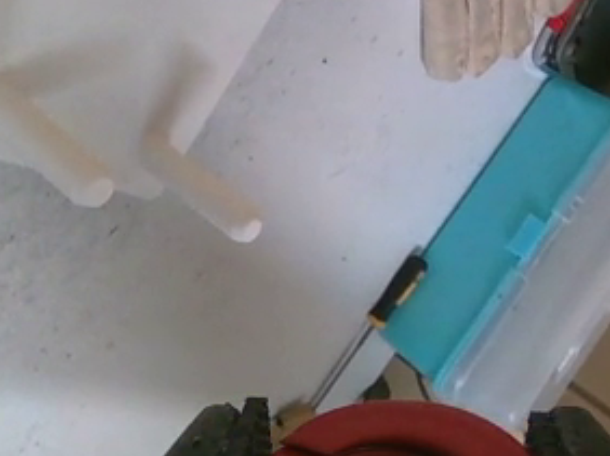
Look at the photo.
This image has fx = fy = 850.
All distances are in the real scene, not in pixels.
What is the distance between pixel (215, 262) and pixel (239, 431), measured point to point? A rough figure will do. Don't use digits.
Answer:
fifteen inches
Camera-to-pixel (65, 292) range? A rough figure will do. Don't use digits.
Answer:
fifteen inches
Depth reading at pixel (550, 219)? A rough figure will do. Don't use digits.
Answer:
twenty-four inches
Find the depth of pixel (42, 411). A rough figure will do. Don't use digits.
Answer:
seventeen inches
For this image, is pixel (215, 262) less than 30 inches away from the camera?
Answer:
yes
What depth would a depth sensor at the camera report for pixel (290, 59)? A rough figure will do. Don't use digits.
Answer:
sixteen inches
